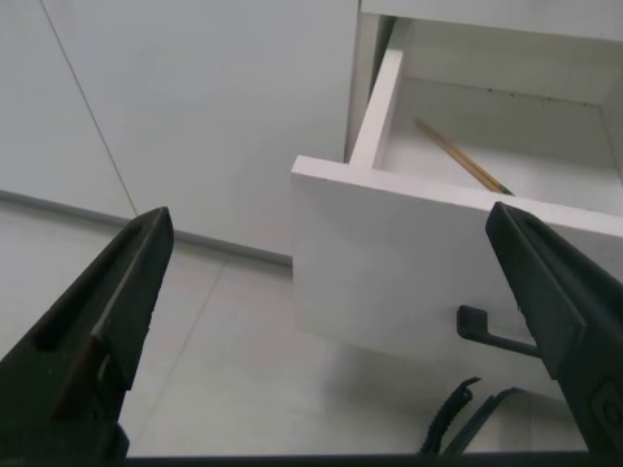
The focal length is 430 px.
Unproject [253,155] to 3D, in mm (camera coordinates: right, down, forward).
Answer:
(-83, -112, 600)

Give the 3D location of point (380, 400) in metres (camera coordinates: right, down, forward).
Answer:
(0.115, 0.280, 0.712)

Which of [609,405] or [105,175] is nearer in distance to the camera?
[609,405]

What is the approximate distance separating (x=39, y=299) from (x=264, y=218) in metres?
0.50

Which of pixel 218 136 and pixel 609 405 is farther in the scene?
pixel 218 136

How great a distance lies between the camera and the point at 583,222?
24.8cm

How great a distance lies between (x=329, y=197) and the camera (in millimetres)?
276

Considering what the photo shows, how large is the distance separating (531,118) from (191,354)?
0.67 meters

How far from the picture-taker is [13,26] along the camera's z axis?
0.54 m

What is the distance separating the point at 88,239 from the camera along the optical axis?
0.90 metres

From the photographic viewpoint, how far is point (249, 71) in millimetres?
503

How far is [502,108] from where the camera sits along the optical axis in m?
0.62

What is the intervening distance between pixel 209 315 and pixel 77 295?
0.75 m

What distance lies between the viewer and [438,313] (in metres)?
0.34

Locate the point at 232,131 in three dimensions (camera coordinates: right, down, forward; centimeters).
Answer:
(-10.8, -13.9, 57.7)

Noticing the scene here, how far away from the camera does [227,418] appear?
68.9 centimetres

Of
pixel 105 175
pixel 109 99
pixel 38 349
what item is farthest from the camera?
pixel 105 175

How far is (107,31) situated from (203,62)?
12.5cm

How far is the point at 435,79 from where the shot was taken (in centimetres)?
65.8

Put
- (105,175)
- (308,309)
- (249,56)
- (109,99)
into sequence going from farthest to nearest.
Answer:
(105,175) > (109,99) > (249,56) > (308,309)

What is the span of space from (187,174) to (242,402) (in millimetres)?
388

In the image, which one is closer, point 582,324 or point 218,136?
point 582,324

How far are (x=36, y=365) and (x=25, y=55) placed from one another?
2.159 feet
